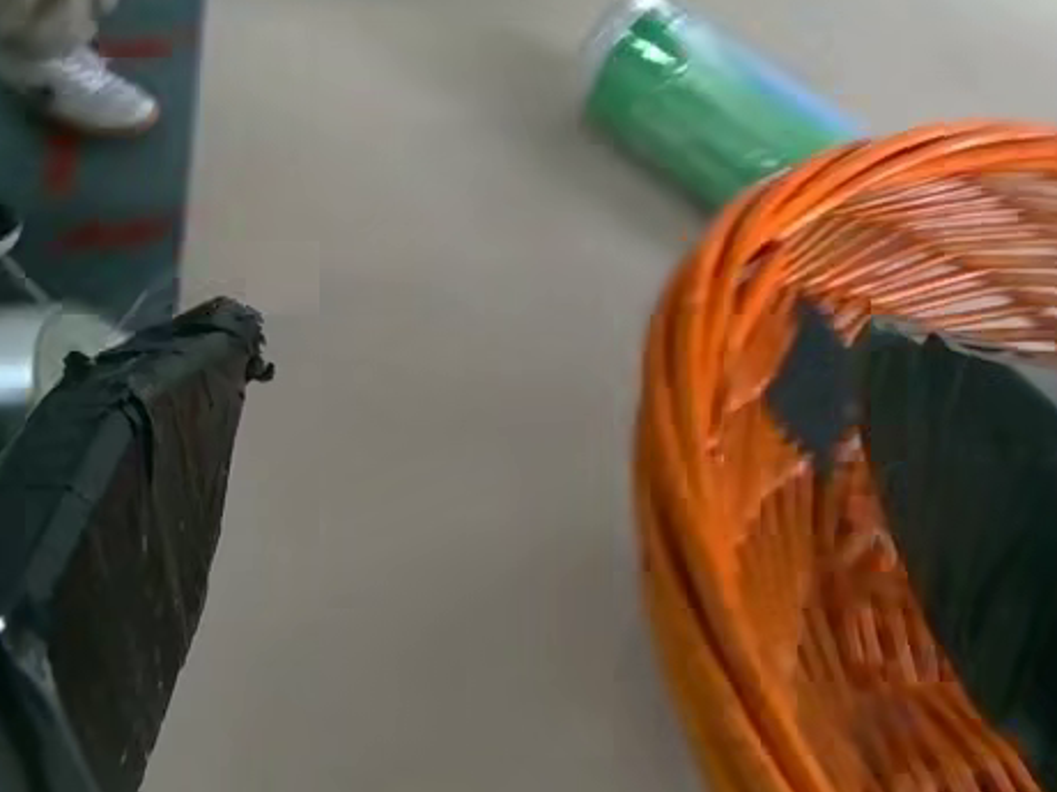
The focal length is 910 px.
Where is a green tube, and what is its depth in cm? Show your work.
Pixel: (699, 106)
Edges: (664, 171), (749, 51)
Apparent size = sqrt((749 - 664)^2 + (171 - 51)^2) = 147 px
Physical size: about 5.3 cm
Depth = focal length * physical size / apparent size = 910 * 5.3 / 147 = 32.8 cm
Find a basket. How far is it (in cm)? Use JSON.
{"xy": [1025, 237], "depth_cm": 26.2}
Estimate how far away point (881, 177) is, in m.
0.228
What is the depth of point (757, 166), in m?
0.318
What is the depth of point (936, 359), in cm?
8.7
